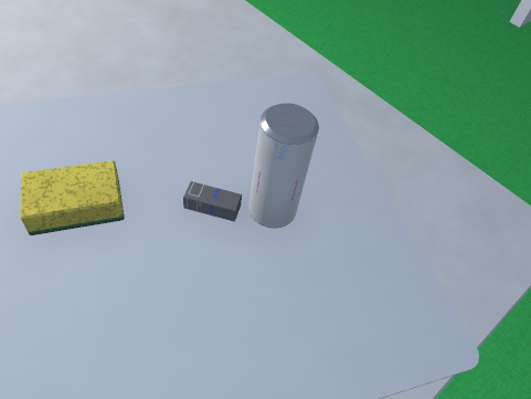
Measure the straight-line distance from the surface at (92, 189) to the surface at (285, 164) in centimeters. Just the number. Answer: 20
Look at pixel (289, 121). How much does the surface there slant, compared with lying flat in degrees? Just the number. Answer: 0
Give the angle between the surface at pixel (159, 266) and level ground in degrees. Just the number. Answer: 0
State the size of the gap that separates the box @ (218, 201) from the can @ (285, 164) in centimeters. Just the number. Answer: 1
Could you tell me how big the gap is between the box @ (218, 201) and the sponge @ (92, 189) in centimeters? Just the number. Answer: 6
